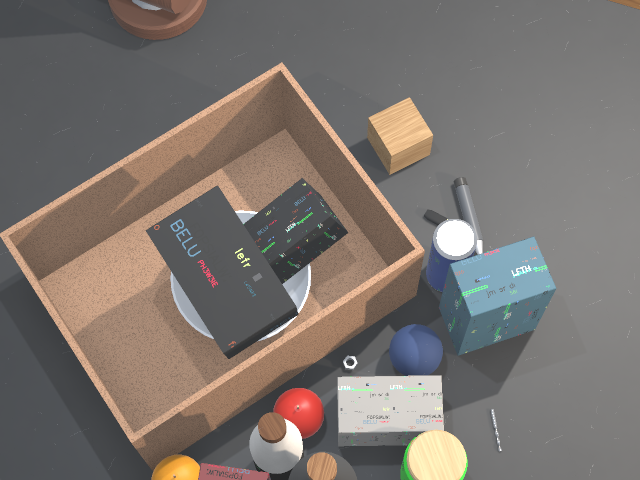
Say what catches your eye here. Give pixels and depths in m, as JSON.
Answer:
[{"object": "bottle", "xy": [276, 446], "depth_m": 1.374}, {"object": "box", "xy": [496, 295], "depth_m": 1.458}]

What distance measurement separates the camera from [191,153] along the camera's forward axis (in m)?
1.606

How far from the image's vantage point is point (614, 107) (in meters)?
1.728

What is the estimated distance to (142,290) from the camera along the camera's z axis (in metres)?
1.641

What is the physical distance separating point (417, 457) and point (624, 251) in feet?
1.377

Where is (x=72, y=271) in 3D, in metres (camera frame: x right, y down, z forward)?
(-0.322, 0.041, 1.651)

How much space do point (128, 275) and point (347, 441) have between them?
361 millimetres

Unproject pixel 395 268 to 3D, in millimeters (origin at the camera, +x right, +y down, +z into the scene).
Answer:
(87, 33, 1471)

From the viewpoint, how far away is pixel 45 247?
5.173ft

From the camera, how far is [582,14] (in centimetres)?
177.9

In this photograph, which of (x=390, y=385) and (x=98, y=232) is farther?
(x=98, y=232)

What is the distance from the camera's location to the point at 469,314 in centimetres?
145.4

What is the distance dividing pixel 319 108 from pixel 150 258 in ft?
1.016

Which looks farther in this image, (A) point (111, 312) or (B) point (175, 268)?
(A) point (111, 312)

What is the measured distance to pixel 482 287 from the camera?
1.462 m

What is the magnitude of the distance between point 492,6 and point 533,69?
0.112m

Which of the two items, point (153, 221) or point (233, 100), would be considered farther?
point (153, 221)

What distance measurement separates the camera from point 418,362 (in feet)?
5.071
